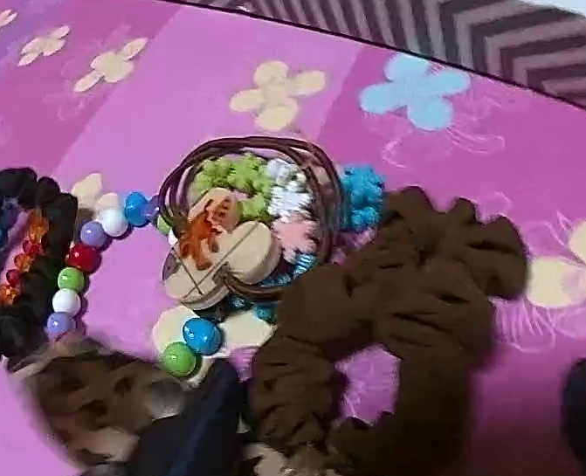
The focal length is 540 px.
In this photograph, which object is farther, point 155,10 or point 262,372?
point 155,10

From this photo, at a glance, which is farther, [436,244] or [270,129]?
[270,129]

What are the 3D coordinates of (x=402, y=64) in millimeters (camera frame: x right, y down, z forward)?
(39, -65, 191)

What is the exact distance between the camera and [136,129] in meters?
0.21

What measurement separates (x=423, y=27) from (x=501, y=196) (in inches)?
2.77

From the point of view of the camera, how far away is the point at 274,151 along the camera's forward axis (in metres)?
0.18

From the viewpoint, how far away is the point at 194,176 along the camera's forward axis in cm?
18.4

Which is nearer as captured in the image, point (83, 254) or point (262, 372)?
point (262, 372)

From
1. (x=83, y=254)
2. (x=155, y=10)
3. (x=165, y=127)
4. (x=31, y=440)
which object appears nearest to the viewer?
(x=31, y=440)

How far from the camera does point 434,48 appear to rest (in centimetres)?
18.0

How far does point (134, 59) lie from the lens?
0.817 feet

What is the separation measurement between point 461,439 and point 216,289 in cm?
7.1

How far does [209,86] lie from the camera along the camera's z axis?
0.709 ft

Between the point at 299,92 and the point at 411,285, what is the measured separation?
102mm

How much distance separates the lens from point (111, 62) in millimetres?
255

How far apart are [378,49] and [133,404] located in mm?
155

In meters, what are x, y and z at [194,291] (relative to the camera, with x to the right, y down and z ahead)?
(-0.026, 0.014, 0.138)

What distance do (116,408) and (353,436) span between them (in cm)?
5.5

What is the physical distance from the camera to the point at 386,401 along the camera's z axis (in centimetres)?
12.5

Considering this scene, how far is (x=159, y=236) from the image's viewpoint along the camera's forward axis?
0.579 ft

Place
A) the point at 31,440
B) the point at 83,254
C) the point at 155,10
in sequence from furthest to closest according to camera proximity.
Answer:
the point at 155,10, the point at 83,254, the point at 31,440

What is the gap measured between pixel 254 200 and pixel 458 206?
58 millimetres

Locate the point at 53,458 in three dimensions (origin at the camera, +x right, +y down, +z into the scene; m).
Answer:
(-0.075, 0.065, 0.142)
